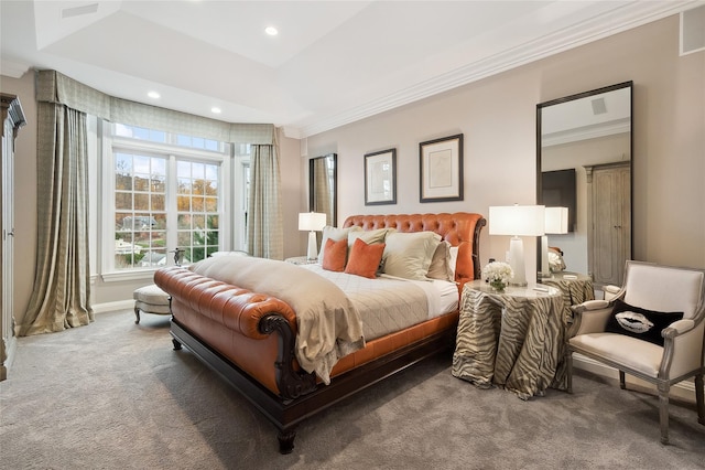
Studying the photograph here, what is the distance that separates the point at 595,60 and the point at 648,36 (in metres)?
0.32

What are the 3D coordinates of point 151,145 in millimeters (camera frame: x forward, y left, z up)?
(4848, 3047, 1361)

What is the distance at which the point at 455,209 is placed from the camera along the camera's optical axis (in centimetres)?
356

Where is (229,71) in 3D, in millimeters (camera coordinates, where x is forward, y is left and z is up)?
(4070, 1563, 2082)

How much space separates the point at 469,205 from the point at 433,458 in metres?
2.45

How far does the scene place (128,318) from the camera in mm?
4086

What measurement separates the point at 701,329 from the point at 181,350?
399cm

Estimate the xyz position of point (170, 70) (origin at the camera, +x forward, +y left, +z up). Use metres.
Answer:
(3.81, 2.17, 1.96)

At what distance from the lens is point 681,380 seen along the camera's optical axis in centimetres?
185

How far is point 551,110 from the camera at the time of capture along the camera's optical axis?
9.27 feet

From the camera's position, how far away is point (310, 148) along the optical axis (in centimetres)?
557

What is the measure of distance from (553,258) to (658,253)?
68 cm

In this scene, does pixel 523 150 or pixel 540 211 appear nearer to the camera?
pixel 540 211

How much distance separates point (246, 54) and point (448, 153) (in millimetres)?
2707

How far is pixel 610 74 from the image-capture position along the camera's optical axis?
2.54 meters

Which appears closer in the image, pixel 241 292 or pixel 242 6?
pixel 241 292

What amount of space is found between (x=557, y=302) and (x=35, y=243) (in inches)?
209

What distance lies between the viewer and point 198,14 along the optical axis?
3.14 m

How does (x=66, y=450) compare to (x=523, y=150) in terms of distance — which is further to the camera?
(x=523, y=150)

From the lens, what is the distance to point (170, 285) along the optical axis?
2.63m

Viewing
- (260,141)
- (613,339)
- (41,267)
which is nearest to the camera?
(613,339)

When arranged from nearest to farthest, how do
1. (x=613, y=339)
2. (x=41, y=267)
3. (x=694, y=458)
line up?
(x=694, y=458) < (x=613, y=339) < (x=41, y=267)

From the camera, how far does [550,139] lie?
284 centimetres
